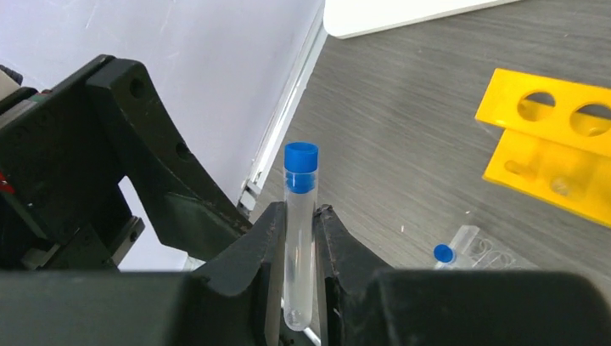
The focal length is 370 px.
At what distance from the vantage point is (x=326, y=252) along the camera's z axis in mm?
94

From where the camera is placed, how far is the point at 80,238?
146 millimetres

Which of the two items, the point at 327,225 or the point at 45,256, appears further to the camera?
the point at 45,256

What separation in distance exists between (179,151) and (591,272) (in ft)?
1.030

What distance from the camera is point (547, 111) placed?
0.240m

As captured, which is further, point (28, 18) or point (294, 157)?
point (28, 18)

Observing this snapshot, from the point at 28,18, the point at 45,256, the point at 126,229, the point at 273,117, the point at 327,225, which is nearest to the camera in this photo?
the point at 327,225

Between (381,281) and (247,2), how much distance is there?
0.522 meters

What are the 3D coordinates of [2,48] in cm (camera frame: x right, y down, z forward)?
(-30.0, -12.3, 35.9)

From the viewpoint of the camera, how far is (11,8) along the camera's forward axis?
34.9 cm

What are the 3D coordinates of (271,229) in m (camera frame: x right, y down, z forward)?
(-0.010, 0.017, 0.113)

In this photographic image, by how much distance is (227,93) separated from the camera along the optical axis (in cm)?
53.3

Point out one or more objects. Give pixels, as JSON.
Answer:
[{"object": "clear blue-capped tube", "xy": [299, 214]}]

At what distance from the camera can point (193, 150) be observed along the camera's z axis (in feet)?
1.779

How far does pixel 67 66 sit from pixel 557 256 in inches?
20.25

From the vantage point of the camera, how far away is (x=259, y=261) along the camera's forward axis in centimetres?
8.7

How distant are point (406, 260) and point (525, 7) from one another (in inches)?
10.55

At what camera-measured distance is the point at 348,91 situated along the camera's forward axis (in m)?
0.459
